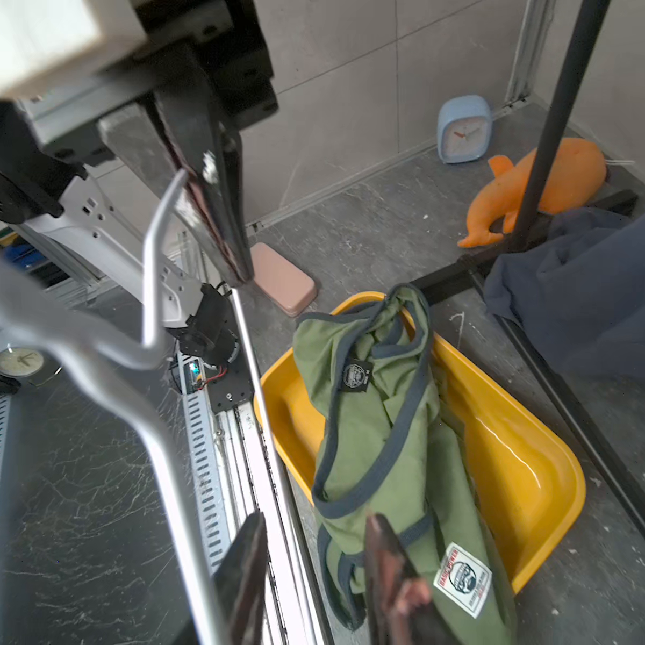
the small yellow plastic bin at pixel (523, 466) left-right relation to gripper: Right.
fingertip plane to the small yellow plastic bin at pixel (523, 466): 26 cm.
